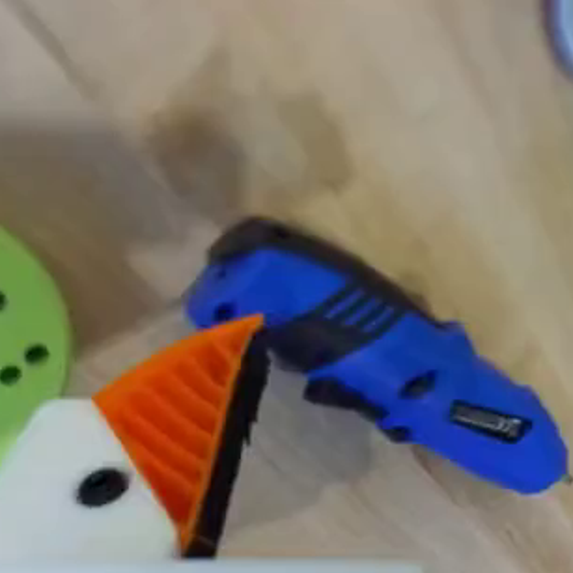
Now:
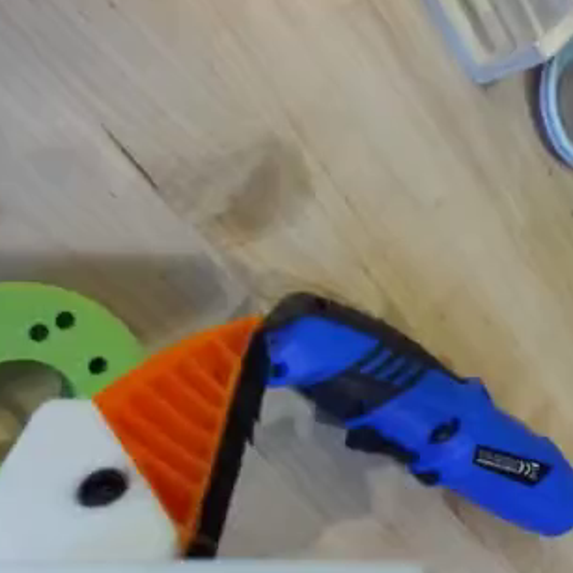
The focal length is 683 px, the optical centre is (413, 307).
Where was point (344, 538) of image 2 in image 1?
[301, 495]
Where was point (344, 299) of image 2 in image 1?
[306, 223]
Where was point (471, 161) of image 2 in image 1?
[466, 67]
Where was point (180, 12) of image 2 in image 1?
out of view
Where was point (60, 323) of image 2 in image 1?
out of view
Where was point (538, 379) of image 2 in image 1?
[524, 322]
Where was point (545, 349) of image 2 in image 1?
[534, 290]
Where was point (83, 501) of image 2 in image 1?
on the gripper
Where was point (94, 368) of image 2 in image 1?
out of view
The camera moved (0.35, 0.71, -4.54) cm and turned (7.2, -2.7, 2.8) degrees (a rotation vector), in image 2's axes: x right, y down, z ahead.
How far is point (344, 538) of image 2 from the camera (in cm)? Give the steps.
Match in image 1: (301, 495)
Lens distortion: small
With the camera's turn undone = (301, 495) rotated by (-7.2, 2.7, -2.8) degrees = (341, 594)
Parallax in y = 594 - 538 = 56 px
Pixels from centre = 594 - 307 = 287 px
Depth = (focal length * move down - pixels from centre * move ahead) / parallax = (683 * 0.71 - 287 * (-4.54)) / 56 = (484.93 - (-1302.98)) / 56 = 1787.91 / 56 = 31.9 cm
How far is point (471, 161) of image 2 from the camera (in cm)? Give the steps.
Match in image 1: (466, 67)
Lens distortion: small
With the camera's turn undone = (466, 67) rotated by (-7.2, 2.7, -2.8) degrees = (487, 156)
Parallax in x = 487 - 471 = 16 px
Pixels from centre = 487 - 413 = 74 px
Depth = (focal length * move right - pixels from centre * move ahead) / parallax = (683 * 0.35 - 74 * (-4.54)) / 16 = (239.05 - (-335.96)) / 16 = 575.01 / 16 = 35.9 cm
